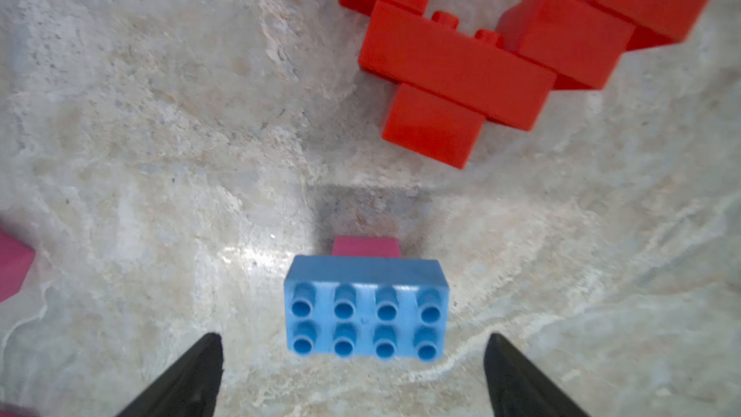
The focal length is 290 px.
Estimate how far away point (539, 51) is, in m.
0.096
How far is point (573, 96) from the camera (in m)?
0.128
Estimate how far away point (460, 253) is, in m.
0.149
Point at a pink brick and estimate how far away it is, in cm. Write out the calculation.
Location: (366, 246)
Edges: (333, 245), (400, 248)
Span in pixels = sqrt((400 - 333)^2 + (248 - 245)^2) = 67 px
Physical span ≈ 3.2 cm
Distance = focal length * physical span / span in pixels = 290 * 3.2 / 67 = 13.9 cm
